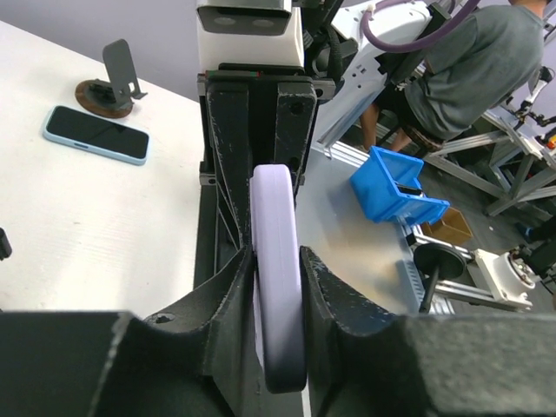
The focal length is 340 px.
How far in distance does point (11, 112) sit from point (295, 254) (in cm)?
57.8

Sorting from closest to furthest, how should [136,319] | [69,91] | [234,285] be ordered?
[136,319] → [234,285] → [69,91]

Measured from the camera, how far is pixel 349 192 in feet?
2.846

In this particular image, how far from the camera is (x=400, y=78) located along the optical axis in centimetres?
50.3

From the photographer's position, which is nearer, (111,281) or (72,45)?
(111,281)

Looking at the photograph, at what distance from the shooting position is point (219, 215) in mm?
594

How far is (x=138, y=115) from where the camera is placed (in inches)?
24.83

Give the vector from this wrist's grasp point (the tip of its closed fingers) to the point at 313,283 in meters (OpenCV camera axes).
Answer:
(0.011, 0.003, -0.050)

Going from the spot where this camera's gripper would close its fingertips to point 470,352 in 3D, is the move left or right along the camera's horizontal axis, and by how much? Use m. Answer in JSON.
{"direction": "right", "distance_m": 0.020}

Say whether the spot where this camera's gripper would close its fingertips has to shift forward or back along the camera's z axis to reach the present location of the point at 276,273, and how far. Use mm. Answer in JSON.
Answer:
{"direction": "back", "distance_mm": 43}

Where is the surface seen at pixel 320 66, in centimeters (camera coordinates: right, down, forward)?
(3.6, -13.3, 30.6)

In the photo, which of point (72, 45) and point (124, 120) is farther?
point (72, 45)

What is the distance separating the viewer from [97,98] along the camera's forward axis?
0.569 metres

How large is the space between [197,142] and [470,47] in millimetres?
1685

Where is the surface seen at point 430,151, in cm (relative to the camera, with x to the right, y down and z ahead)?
(92.7, -38.5, 209.3)

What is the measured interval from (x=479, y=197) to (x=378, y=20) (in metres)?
4.031

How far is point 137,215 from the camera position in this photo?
0.510 m

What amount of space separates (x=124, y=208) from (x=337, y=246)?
0.418 metres

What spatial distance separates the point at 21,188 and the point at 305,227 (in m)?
0.471

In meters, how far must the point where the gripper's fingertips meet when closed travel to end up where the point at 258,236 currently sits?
0.038

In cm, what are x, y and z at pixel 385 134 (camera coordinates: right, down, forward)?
(73.6, -55.9, 238.1)

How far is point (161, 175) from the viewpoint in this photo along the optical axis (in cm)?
57.9

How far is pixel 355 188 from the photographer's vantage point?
0.877m

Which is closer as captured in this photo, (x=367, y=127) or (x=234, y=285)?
(x=234, y=285)

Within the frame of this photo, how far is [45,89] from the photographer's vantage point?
0.551 m

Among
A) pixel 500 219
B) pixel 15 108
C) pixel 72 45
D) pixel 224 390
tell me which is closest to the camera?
pixel 224 390

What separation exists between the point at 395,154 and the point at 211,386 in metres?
0.890
